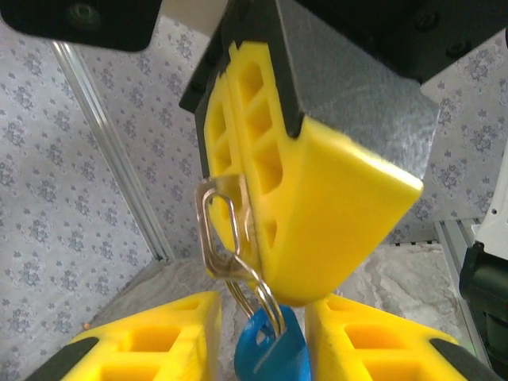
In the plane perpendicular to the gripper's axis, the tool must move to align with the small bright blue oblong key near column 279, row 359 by 5 mm right and 6 mm down.
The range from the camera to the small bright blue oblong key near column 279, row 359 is 84 mm.
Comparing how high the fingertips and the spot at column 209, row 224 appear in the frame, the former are lower.
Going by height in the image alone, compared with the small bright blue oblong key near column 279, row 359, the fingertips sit higher.
